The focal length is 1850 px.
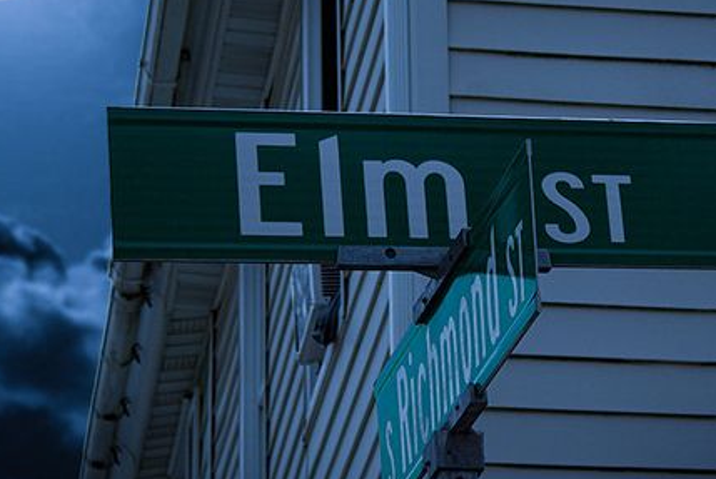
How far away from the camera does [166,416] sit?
597 inches

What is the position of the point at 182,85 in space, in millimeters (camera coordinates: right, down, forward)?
(-975, -855, 10302)

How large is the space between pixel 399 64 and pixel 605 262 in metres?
2.32

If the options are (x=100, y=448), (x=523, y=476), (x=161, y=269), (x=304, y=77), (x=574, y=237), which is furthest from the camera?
(x=100, y=448)

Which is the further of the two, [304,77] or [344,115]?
[304,77]

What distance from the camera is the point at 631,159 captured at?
4.07 metres

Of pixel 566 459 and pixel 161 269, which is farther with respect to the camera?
pixel 161 269

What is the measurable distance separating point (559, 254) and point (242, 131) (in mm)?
760

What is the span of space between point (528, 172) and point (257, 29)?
6557 mm

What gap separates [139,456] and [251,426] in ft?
15.2

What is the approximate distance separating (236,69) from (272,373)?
1.71m

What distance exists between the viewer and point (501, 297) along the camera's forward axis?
3543 mm

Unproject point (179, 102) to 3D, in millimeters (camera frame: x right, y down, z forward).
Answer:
(-1005, -770, 10423)

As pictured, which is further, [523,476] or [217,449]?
[217,449]

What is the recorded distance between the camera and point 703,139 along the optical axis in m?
4.14

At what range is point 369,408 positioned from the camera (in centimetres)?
655

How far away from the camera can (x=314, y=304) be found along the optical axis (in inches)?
306

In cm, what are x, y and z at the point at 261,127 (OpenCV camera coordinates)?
(-21, -25, 409)

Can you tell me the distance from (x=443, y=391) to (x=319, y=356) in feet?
13.5

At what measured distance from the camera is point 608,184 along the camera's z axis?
402 cm

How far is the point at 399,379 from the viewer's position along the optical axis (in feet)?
13.5

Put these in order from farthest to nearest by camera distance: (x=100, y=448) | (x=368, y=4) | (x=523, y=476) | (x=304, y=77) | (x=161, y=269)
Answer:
1. (x=100, y=448)
2. (x=161, y=269)
3. (x=304, y=77)
4. (x=368, y=4)
5. (x=523, y=476)

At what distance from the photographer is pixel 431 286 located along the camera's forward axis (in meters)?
3.96
